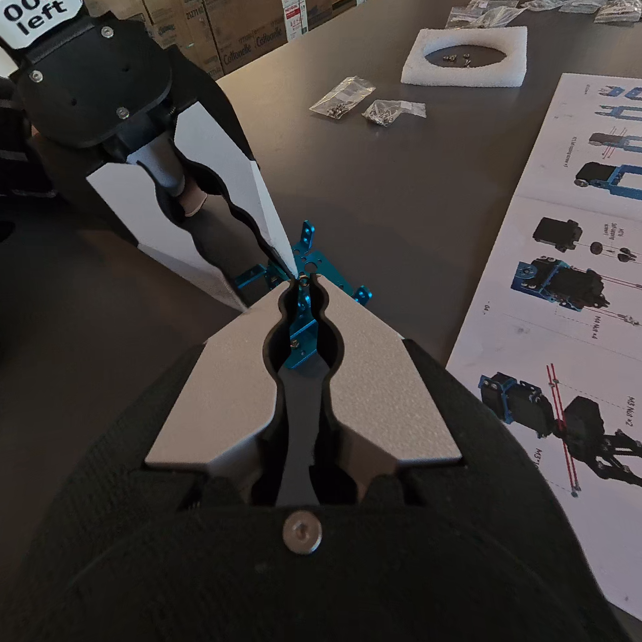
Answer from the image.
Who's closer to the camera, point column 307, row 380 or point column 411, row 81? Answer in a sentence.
Point column 307, row 380 is the nearer one.
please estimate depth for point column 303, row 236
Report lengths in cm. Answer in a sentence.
I'd say 19.5 centimetres.
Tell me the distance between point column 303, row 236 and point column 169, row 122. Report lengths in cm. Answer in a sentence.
I'd say 9.2 centimetres.
